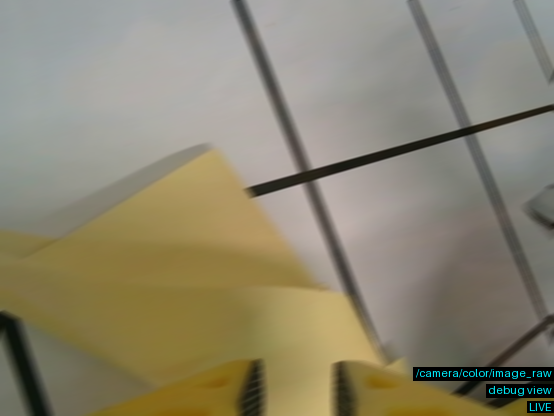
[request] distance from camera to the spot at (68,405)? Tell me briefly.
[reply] Estimated at 10.6cm.
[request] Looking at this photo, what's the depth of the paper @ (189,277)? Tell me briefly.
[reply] Roughly 12.7cm from the viewpoint.
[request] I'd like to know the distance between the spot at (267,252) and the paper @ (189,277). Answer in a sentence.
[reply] I'd say 2.7cm.
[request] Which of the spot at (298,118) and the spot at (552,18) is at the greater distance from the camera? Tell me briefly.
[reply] Looks like the spot at (552,18).
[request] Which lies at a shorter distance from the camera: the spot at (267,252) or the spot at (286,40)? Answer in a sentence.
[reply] I'd say the spot at (267,252).
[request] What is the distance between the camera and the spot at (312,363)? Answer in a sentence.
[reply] The spot at (312,363) sits about 13.5cm away.
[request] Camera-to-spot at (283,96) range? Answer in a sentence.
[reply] It's roughly 16.1cm from the lens.
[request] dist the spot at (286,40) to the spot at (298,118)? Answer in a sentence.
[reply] The distance is about 3.3cm.
